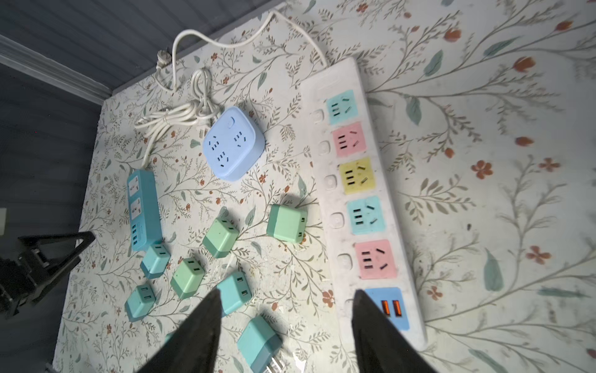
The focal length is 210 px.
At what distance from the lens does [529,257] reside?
183 millimetres

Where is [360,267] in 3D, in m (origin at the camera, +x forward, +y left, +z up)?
(0.217, -0.077, -0.084)

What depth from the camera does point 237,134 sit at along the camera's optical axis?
1.089 feet

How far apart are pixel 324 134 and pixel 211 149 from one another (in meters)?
0.20

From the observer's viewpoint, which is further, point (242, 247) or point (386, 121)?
point (242, 247)

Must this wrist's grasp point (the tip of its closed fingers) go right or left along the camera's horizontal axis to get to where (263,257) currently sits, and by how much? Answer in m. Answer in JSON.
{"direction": "left", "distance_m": 0.034}

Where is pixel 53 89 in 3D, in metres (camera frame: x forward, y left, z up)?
(0.611, 0.682, 0.253)

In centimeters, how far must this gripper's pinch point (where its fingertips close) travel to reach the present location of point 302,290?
19.6

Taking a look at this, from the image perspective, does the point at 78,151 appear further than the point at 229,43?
Yes

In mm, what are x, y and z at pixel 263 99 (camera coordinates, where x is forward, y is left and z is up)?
(362, 41, 133)

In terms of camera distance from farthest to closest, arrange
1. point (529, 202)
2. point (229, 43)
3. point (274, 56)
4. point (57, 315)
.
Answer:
1. point (57, 315)
2. point (229, 43)
3. point (274, 56)
4. point (529, 202)

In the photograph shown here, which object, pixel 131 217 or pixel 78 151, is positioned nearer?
pixel 131 217

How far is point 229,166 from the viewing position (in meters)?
0.33

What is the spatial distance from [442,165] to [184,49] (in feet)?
2.00

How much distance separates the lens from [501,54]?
0.22 m

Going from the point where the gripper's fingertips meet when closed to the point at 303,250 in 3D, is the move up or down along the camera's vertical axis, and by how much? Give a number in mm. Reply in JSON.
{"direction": "down", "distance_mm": 36}

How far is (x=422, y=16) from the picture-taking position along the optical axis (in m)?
0.26

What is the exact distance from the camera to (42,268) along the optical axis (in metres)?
0.27

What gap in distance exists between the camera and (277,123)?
0.34 metres

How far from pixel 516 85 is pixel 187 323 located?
0.33m

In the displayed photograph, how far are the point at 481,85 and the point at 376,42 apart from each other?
0.437 feet

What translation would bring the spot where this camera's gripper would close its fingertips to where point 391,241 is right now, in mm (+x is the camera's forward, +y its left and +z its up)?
(113, -106, -6)

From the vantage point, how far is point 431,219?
0.22 metres

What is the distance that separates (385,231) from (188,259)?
314 mm

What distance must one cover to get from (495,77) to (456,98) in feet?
0.12

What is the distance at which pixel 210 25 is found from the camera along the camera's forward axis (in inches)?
18.94

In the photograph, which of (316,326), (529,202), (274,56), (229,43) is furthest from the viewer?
(229,43)
